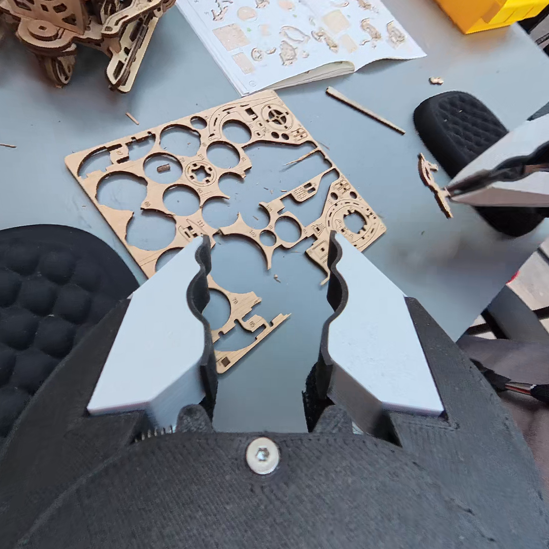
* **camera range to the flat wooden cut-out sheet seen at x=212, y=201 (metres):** 0.199
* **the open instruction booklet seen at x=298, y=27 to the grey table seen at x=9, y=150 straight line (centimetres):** 27.5
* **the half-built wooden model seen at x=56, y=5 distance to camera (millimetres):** 157
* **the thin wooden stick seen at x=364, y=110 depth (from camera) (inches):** 11.2
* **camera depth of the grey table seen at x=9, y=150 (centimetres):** 16.5
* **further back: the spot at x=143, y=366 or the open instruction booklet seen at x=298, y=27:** open instruction booklet seen at x=298, y=27
